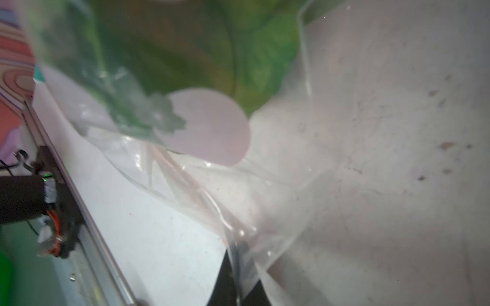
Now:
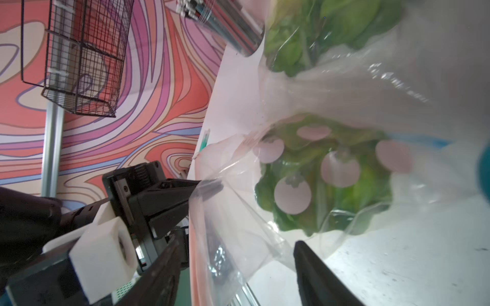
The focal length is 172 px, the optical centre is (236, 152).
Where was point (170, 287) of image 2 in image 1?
on the gripper
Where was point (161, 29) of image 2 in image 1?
out of view
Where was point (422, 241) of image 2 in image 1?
[375, 33]
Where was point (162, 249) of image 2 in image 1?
moved
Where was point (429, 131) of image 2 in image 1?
out of view
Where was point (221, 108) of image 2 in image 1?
out of view
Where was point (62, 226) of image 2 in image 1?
moved
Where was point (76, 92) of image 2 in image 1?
out of view
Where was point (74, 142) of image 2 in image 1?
out of view
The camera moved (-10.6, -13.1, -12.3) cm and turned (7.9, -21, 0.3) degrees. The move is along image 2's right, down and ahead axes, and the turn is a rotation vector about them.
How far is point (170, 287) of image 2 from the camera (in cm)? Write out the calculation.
Same point in image 1: it moves with the camera, so can't triangulate
Depth ≈ 7.8 cm
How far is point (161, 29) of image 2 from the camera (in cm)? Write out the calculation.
Same point in image 1: out of view, so can't triangulate
Depth ≈ 48.4 cm
